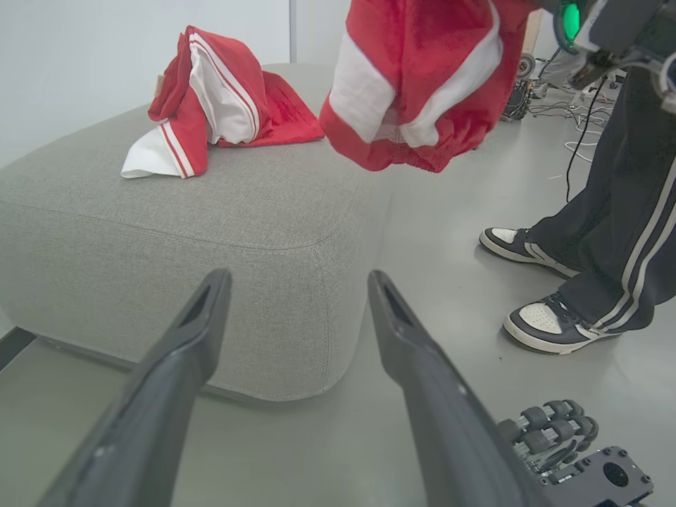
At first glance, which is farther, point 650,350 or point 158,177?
point 650,350

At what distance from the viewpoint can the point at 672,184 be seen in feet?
1.716

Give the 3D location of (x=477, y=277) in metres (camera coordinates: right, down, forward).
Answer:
(0.331, 0.057, 0.844)

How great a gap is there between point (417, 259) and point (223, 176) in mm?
591

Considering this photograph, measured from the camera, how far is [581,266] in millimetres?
797

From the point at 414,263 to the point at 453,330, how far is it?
8.30 inches

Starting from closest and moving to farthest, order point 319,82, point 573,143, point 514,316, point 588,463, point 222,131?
point 588,463 < point 222,131 < point 514,316 < point 319,82 < point 573,143

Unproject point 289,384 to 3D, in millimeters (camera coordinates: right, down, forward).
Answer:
(-58, 160, 404)

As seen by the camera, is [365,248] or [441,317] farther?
[441,317]

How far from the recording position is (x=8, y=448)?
413 mm

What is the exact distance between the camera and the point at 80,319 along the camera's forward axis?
0.412 metres

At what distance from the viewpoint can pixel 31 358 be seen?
53.0cm

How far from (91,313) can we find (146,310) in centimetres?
9.5

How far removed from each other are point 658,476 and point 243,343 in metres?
0.637

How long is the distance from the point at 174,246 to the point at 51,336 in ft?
1.031

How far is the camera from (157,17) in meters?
0.728

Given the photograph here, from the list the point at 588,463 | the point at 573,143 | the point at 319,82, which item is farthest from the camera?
the point at 573,143

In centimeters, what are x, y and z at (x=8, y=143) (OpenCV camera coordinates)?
(-52.5, -18.0, 47.4)

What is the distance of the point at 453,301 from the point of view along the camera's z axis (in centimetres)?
76.9

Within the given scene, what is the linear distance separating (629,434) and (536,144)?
1.416 meters

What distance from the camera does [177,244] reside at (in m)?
0.346

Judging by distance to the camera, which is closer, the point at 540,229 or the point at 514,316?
the point at 514,316

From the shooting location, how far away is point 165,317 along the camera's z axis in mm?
375
